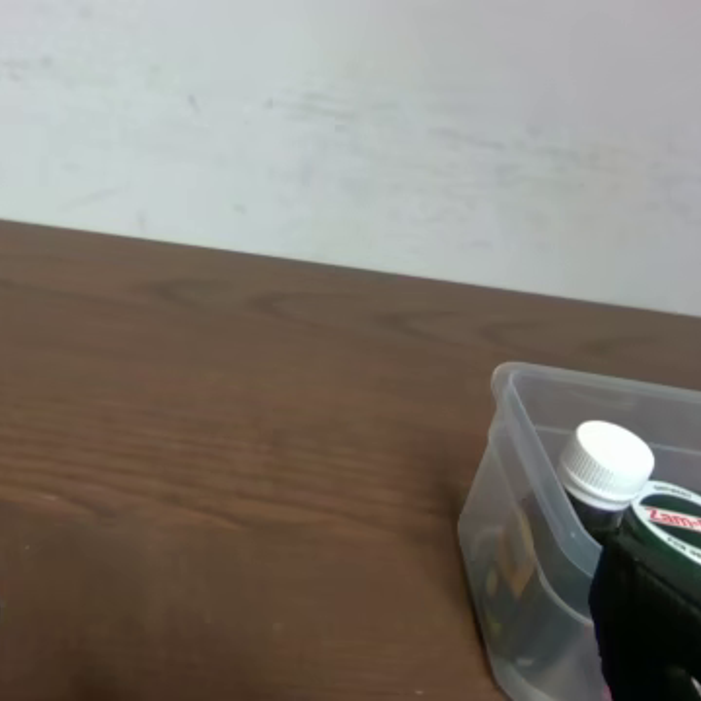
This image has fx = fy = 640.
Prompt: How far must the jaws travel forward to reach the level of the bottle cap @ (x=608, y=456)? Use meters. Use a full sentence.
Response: Moving straight along its axis, the tool tip reaches the level of the bottle cap @ (x=608, y=456) after 0.120 meters.

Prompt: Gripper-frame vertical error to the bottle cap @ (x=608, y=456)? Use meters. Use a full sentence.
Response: The gripper's vertical error to the bottle cap @ (x=608, y=456), expressed in its own frame, is 0.064 meters down.

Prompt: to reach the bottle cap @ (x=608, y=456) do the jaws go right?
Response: yes

